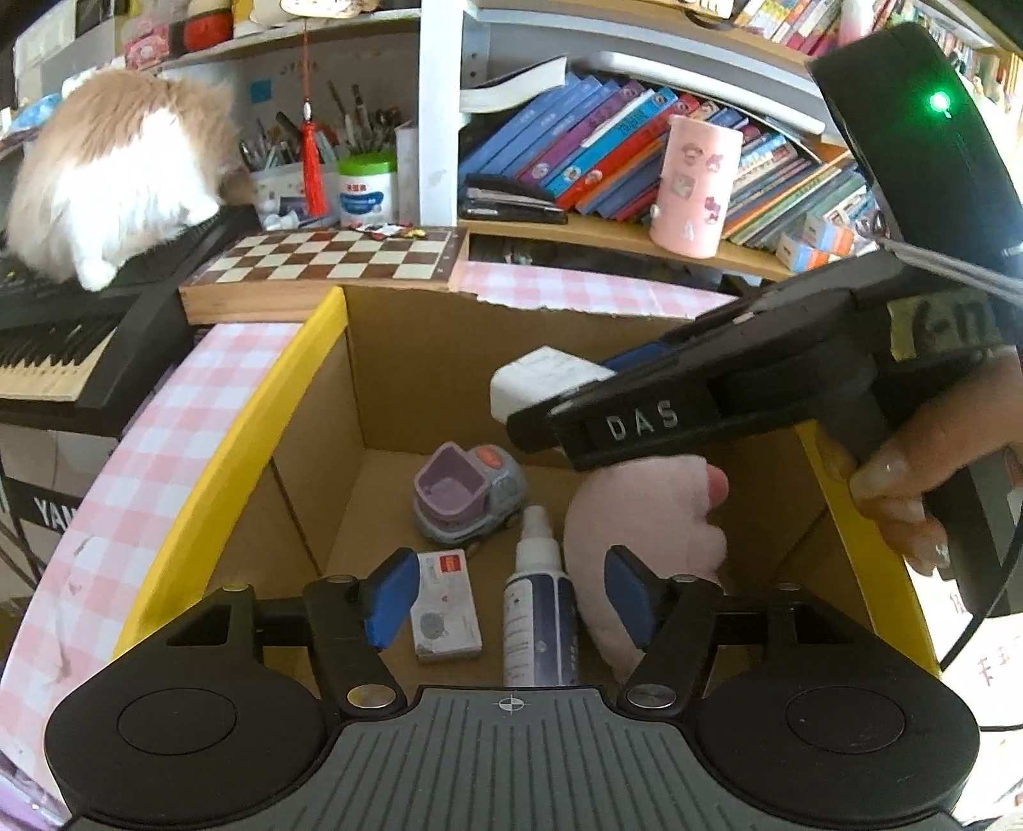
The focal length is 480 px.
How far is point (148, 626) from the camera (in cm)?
9.3
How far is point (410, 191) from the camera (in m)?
0.534
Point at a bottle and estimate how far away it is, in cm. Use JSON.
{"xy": [541, 614], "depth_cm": 19.4}
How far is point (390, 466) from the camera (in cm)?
28.8
